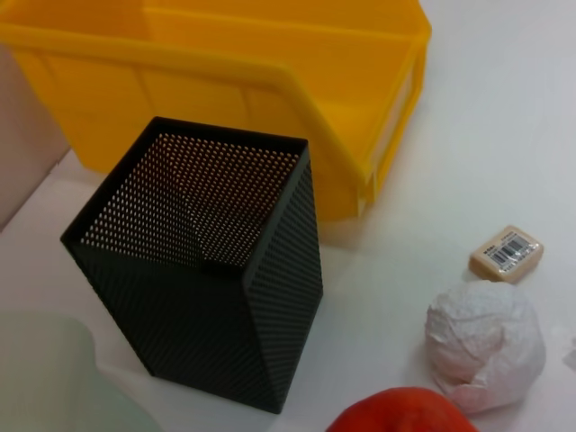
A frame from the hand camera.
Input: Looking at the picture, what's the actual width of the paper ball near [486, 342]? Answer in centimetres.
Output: ~4.9 cm.
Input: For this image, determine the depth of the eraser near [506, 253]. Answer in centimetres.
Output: ~28.7 cm.
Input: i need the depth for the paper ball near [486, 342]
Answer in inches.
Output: ~9.0 in.
